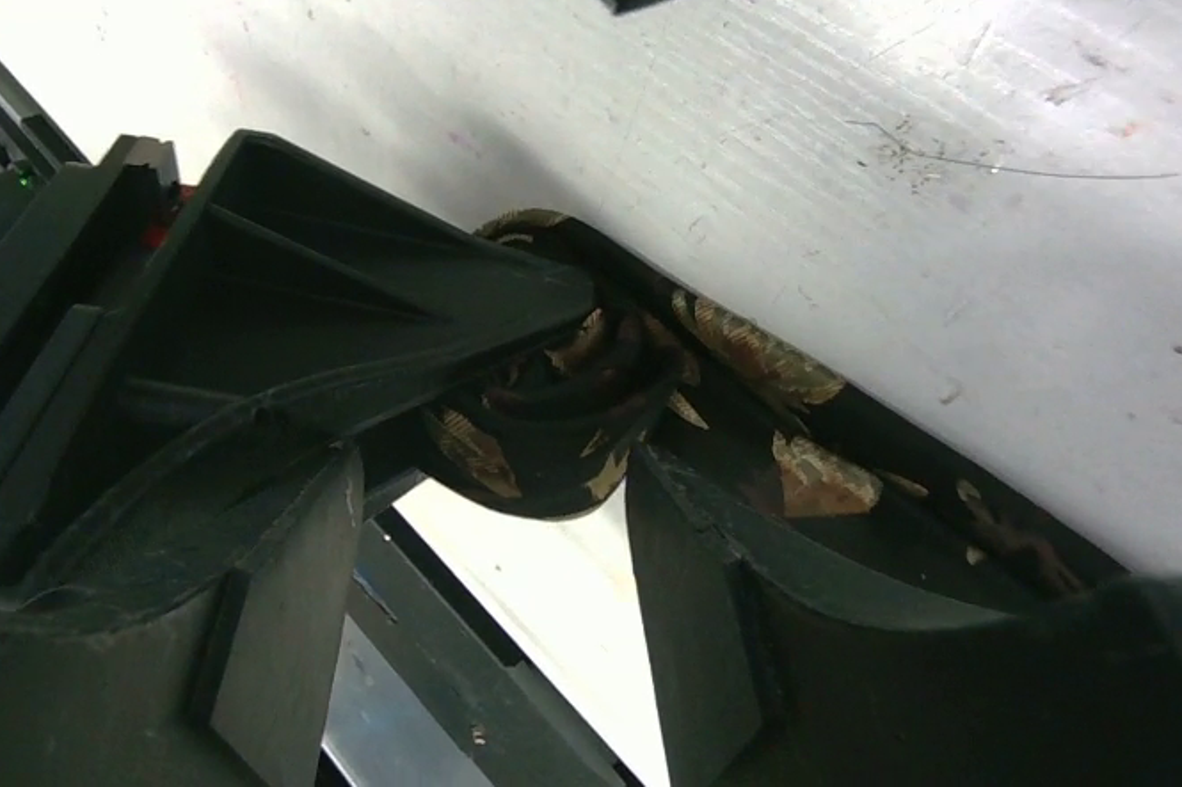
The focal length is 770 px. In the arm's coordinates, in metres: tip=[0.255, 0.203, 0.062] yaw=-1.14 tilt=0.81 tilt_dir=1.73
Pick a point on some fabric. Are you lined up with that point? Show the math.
Fabric: at (667, 373)
Spot straight below the gripper: (649, 342)
Gap right in the picture ~ 0.012 m
Gap up in the picture ~ 0.004 m
Picture right, in the arm's axes = (cos(yaw), sin(yaw)) = (cos(-1.14), sin(-1.14)) = (0.418, -0.909)
Picture up, in the arm's axes = (-sin(yaw), cos(yaw)) = (0.909, 0.418)
Move = gap right * picture right + gap up * picture up = 0.012 * (0.418, -0.909) + 0.004 * (0.909, 0.418) = (0.009, -0.009) m
Goal = tip + move = (0.255, 0.203) + (0.009, -0.009) = (0.264, 0.194) m
Length of the move = sqrt(0.009**2 + (-0.009)**2) = 0.013 m
Lined up (within 0.02 m)? 0.013 < 0.02, so yes
